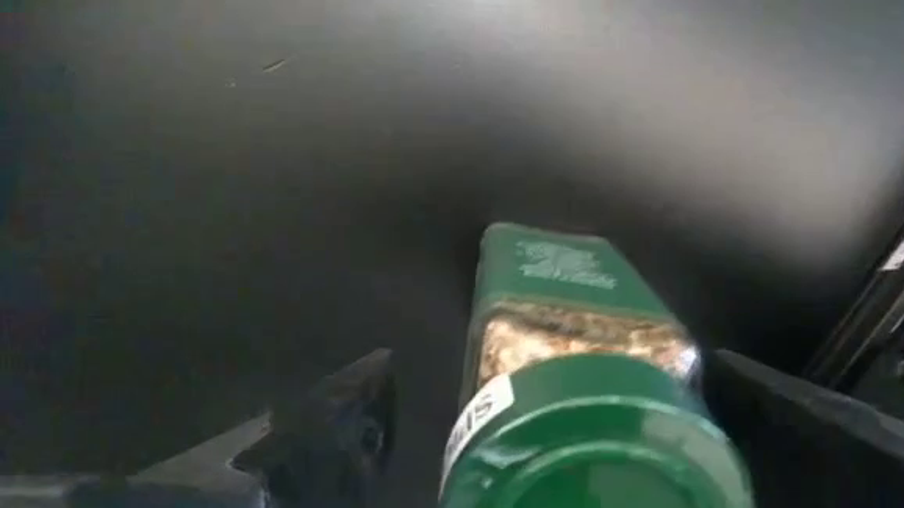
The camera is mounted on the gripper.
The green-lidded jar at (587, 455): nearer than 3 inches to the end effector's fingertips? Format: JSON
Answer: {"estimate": true}
